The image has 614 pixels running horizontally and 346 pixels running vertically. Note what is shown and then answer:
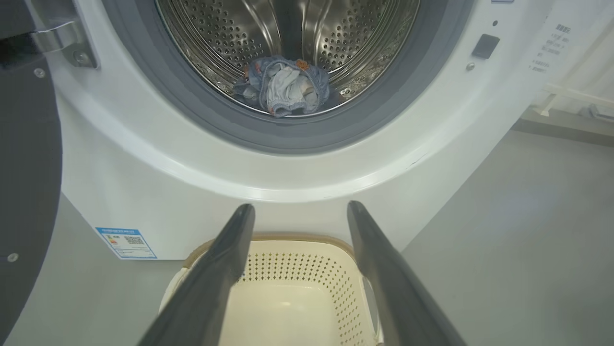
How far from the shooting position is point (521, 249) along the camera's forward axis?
24.76 inches

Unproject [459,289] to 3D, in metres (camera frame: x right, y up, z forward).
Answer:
(0.342, -0.269, 0.516)

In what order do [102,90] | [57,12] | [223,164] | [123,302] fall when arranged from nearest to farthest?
[57,12] < [102,90] < [223,164] < [123,302]

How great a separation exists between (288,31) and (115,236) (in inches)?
20.34

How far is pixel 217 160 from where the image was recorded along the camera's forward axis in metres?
0.303

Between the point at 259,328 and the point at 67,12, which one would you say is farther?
the point at 259,328

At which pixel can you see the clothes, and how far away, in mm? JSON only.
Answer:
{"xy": [286, 86], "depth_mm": 347}

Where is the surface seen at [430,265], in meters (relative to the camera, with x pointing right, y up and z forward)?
(0.291, -0.227, 0.549)

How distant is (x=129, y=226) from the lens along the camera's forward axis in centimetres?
35.8

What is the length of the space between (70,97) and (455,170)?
1.509ft

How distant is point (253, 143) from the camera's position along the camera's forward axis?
0.289 m

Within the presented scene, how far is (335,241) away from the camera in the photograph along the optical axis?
0.405 meters

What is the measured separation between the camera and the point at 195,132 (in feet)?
0.888

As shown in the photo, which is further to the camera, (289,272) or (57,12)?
(289,272)

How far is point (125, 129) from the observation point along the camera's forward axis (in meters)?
0.251

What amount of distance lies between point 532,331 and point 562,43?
22.81 inches

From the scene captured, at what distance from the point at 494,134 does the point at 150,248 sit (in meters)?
0.561

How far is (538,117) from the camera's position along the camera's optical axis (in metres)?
1.219
